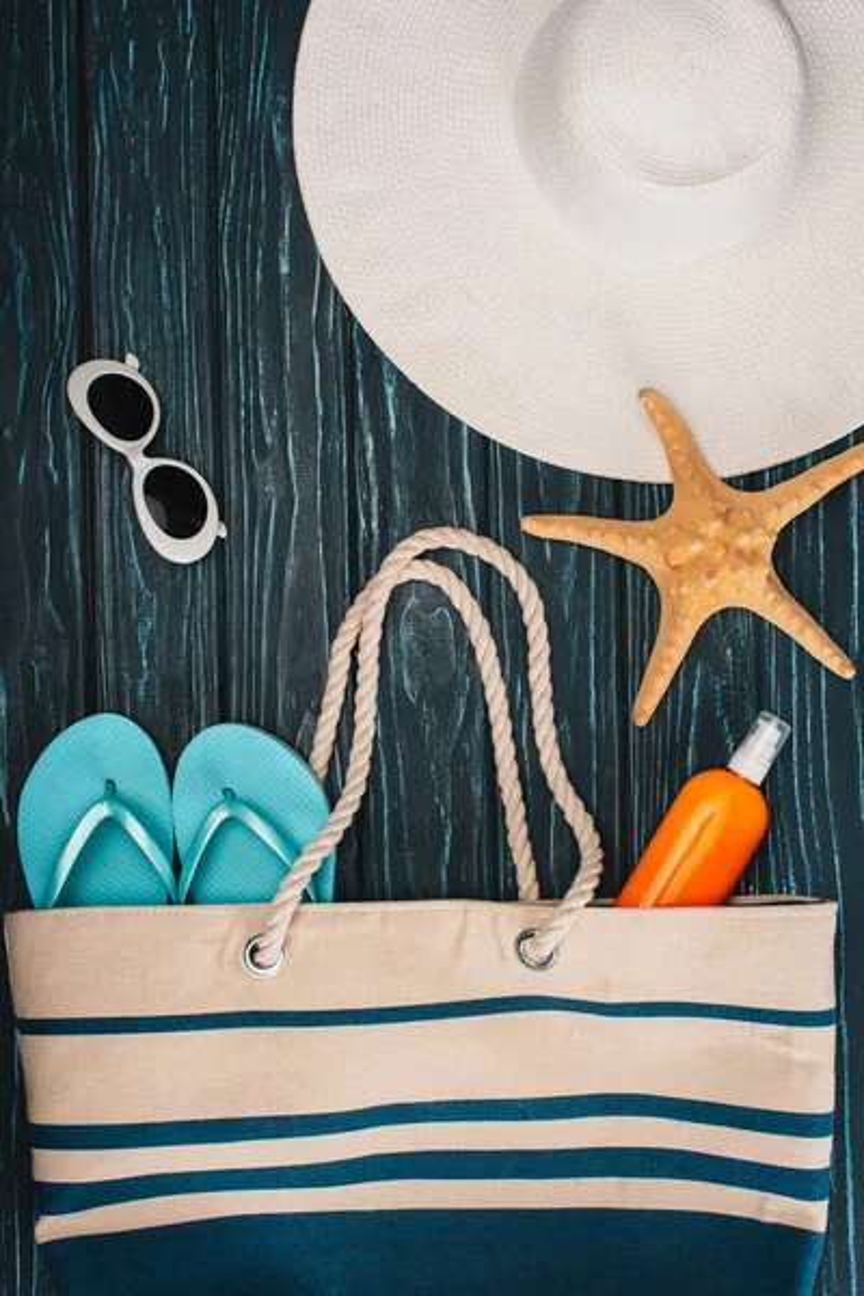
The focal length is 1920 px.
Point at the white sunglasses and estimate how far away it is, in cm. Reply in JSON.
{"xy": [152, 478], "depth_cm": 122.0}
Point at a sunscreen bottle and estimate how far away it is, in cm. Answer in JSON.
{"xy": [709, 828], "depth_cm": 118.1}
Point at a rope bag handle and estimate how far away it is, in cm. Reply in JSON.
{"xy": [502, 735], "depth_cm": 121.9}
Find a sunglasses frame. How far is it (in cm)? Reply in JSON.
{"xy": [143, 461], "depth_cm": 122.0}
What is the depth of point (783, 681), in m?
1.25
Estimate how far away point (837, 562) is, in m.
1.25
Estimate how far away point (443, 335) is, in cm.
119.5
